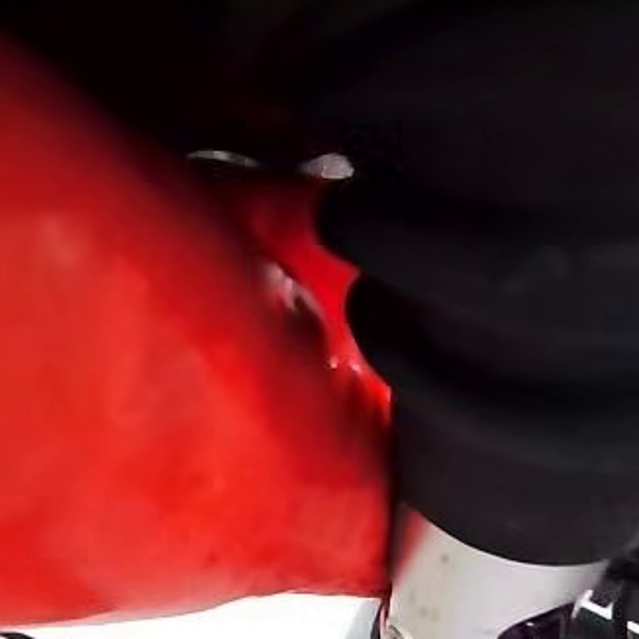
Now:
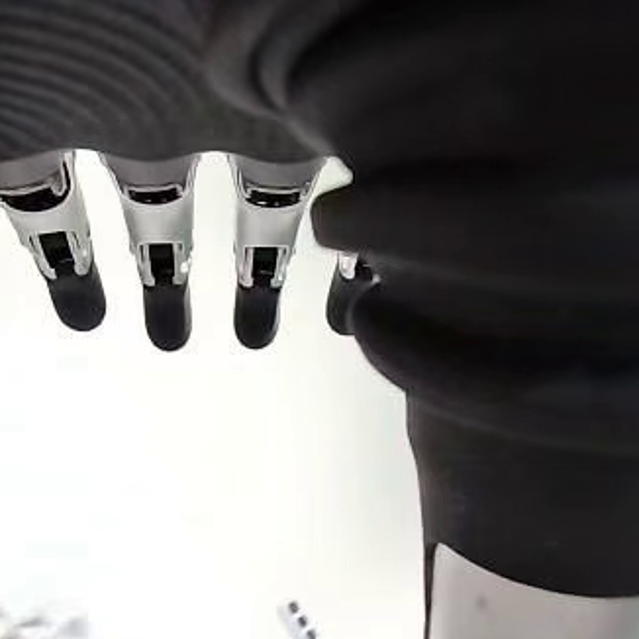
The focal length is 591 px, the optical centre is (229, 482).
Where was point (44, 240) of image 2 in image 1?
moved
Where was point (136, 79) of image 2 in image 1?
moved
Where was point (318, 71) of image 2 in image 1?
on the gripper
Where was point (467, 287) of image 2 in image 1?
on the gripper
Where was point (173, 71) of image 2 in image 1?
moved
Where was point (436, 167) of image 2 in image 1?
on the gripper
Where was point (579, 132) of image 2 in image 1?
on the gripper
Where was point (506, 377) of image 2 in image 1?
on the gripper
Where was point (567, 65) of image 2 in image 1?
on the gripper
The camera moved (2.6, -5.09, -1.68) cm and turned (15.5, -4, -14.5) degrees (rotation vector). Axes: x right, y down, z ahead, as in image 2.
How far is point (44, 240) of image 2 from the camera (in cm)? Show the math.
Match in image 1: it moved, so can't triangulate
Estimated depth: about 13.8 cm
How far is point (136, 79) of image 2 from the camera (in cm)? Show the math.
Match in image 1: it moved, so can't triangulate
Estimated depth: about 7.4 cm
